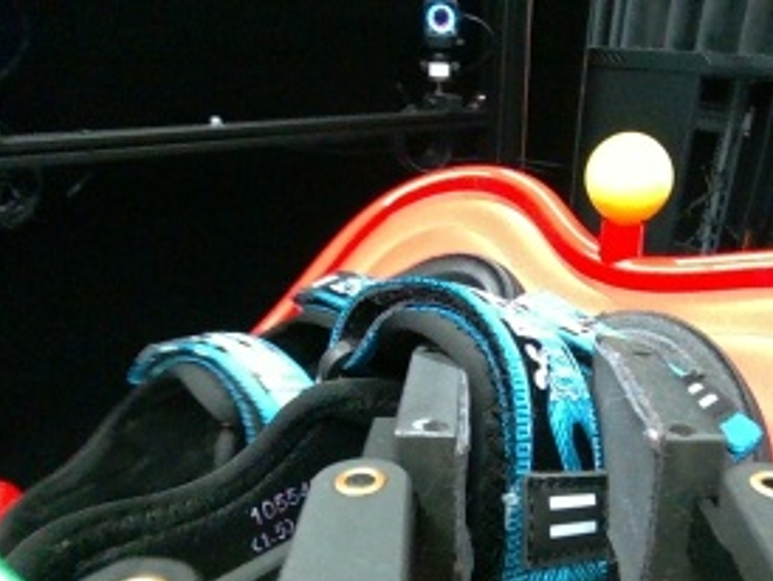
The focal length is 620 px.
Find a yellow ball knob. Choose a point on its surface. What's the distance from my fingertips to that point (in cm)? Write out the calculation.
Where the fingertips would meet: at (518, 373), depth ≈ 11.2 cm
Yellow ball knob: at (630, 176), depth ≈ 22.6 cm
Forward = object depth - fingertip depth = 22.6 - 11.2 = 11.4 cm
Right of the fingertips ≈ 5.0 cm
Down from the fingertips ≈ -6.6 cm
Distance = sqrt(forward^2 + right^2 + down^2) = sqrt(11.4^2 + 5.0^2 + (-6.6)^2) = 14.1 cm
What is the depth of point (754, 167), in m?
1.673
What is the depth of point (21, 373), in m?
1.034
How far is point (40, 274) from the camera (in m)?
1.003
